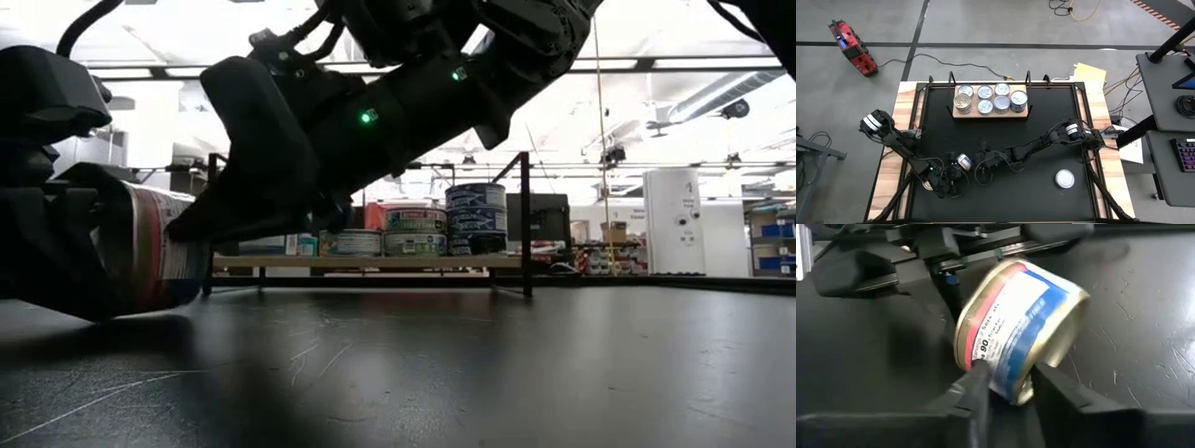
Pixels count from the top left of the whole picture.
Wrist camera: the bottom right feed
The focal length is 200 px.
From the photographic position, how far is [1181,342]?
0.179 meters

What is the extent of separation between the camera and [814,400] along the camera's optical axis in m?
0.151

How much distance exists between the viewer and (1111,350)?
0.574ft

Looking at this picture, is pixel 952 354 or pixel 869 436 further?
pixel 952 354

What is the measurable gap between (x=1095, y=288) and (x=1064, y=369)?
0.406ft

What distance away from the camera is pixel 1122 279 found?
24.5 centimetres

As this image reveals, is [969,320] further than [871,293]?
No

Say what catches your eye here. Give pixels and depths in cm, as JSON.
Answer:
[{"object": "blue-and-red label", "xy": [1014, 317], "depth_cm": 10.4}]

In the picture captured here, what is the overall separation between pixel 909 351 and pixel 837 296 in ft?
0.219

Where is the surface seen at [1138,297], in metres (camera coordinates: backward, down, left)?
(-0.222, -0.041, -0.159)

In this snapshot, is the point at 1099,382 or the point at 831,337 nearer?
the point at 1099,382

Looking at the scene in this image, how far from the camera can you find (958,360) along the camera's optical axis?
126mm

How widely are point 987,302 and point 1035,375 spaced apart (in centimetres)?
4.6

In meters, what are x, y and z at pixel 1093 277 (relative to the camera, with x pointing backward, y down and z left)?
(-0.249, -0.071, -0.122)

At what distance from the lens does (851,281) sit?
0.133 m

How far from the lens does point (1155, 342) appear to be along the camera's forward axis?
0.589ft

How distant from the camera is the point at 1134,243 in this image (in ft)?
1.002

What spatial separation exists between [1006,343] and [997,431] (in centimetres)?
6.8
